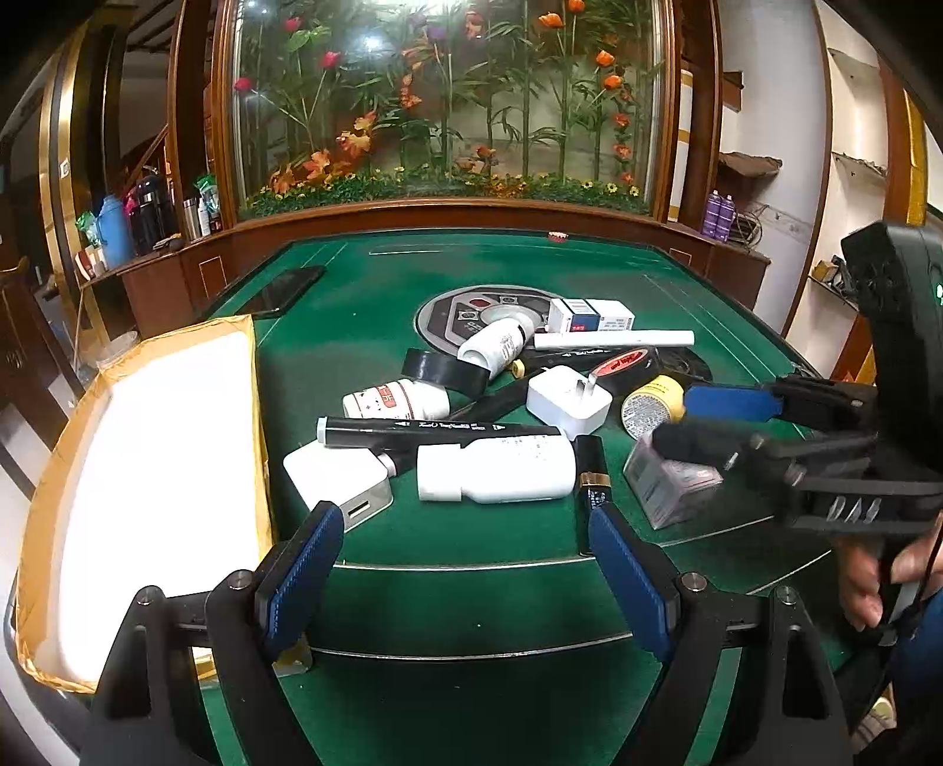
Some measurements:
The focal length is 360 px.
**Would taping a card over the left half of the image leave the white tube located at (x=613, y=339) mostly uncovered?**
yes

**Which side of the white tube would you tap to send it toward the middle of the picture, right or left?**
right

